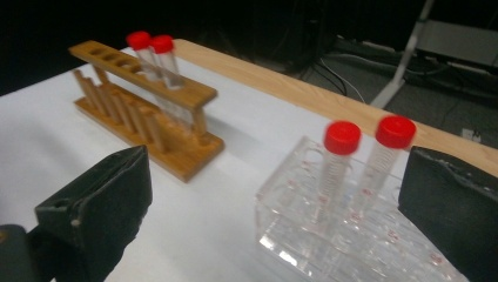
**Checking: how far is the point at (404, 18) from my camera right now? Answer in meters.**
1.71

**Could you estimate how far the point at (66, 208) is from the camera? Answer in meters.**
0.05

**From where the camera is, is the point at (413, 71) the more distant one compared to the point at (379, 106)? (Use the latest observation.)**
yep

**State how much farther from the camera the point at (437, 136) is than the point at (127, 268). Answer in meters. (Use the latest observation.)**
0.14

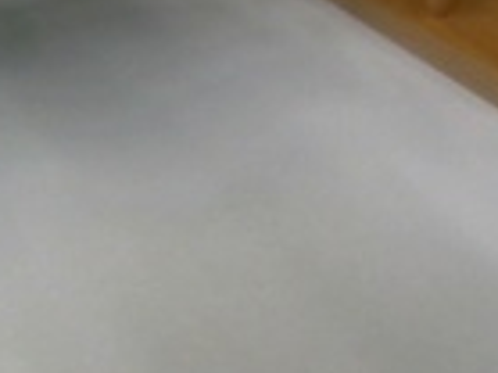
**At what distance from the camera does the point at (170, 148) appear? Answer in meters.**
0.28

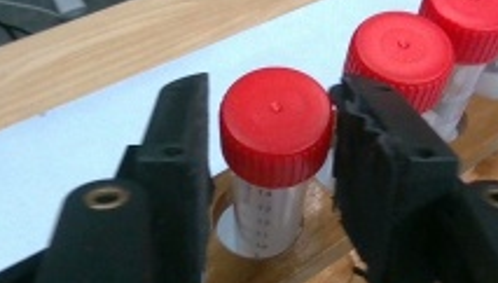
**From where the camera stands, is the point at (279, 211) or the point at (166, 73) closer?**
point at (279, 211)

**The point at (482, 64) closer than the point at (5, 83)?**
yep

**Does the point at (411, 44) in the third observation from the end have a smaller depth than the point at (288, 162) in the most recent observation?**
nope

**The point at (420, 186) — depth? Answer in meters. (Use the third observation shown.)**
0.07

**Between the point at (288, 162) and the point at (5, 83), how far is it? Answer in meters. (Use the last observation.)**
0.29

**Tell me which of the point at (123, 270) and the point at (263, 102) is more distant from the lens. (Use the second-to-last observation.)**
point at (263, 102)

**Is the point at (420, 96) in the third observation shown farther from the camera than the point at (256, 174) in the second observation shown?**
nope

